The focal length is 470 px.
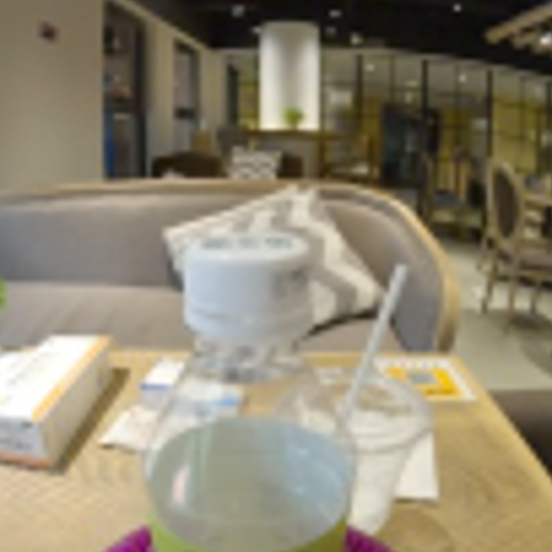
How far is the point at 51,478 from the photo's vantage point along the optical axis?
0.320 metres

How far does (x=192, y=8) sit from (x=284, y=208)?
448.8cm

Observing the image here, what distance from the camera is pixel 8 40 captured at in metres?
2.001

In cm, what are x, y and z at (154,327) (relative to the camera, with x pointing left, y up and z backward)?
(30.2, -12.3, -114.2)

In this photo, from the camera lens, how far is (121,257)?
1.456 meters

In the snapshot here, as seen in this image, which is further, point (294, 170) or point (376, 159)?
point (376, 159)

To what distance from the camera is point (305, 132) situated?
14.787ft

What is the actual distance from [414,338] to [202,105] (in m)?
5.564

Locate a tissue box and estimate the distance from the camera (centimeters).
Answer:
(24, 397), 34.3 centimeters

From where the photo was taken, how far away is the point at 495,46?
508.6 centimetres

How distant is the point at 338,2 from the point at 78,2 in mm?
3087

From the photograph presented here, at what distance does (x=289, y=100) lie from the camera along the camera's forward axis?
481.8 centimetres

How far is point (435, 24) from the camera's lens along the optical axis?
5.139m

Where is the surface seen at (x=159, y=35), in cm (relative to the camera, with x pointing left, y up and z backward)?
(116.3, 257.3, -439.6)

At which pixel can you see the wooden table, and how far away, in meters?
(511, 500), 0.310 meters

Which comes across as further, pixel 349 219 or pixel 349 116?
pixel 349 116

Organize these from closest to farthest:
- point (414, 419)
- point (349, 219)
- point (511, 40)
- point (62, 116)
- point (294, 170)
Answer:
1. point (414, 419)
2. point (349, 219)
3. point (62, 116)
4. point (294, 170)
5. point (511, 40)

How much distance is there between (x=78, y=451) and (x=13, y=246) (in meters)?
1.361

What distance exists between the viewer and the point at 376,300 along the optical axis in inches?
46.86
